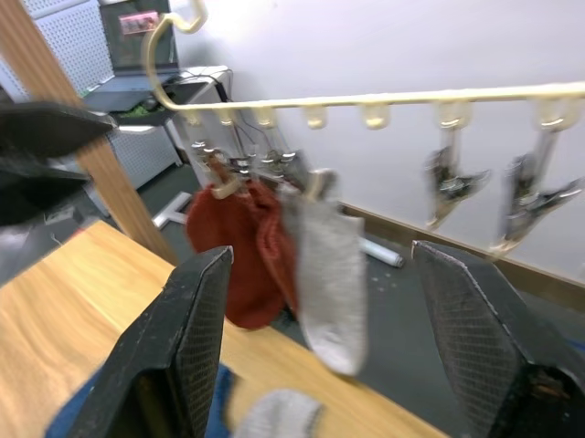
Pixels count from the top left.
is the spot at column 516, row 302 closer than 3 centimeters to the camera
No
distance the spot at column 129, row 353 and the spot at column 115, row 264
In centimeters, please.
Around 48.2 centimeters, point to point.
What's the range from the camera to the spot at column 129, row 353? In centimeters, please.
I'd say 6.3 centimeters.
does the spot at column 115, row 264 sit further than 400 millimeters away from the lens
Yes
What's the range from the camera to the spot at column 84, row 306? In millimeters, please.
It's roughly 446 millimeters from the lens.
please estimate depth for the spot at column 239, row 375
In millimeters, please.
Looks like 331 millimeters.
